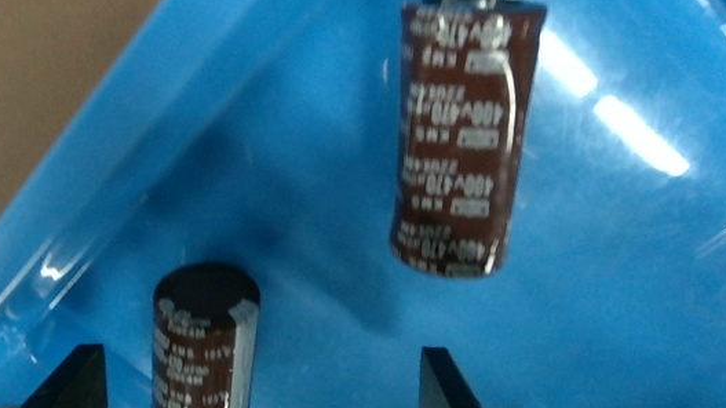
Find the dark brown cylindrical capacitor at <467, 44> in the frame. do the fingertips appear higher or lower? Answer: lower
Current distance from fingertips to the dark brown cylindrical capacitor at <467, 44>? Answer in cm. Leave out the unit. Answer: 11.5
